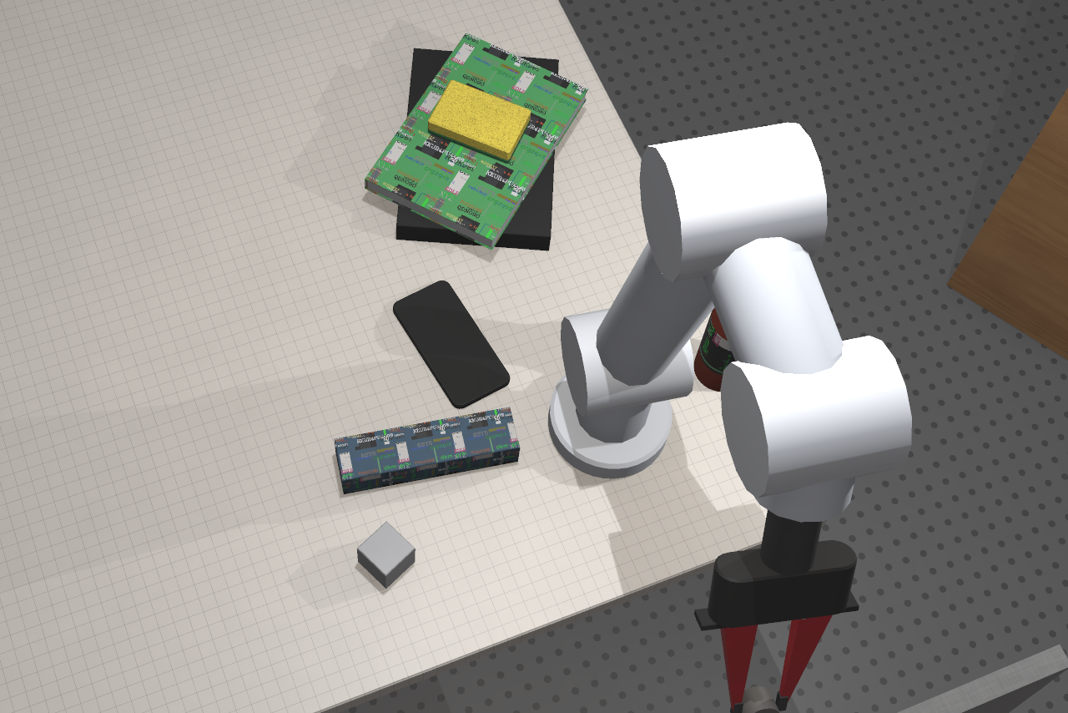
<question>How far away does the box @ 426,450 sit from the point where this was shot? Measure in m. Leave out the unit.</question>
<answer>1.65</answer>
<question>What is the depth value of the book @ 466,174? Measure in m. Leave out the unit.</question>
<answer>1.80</answer>
<question>Along the viewing direction, how far away is point 653,409? Measure in m. Leave out the unit.</question>
<answer>1.70</answer>
<question>Along the viewing direction, how far away is point 496,167? Measure in m. Leave out the unit.</question>
<answer>1.81</answer>
<question>Along the viewing direction, how far away is the phone @ 450,344? Measure in m. Leave out the unit.</question>
<answer>1.75</answer>
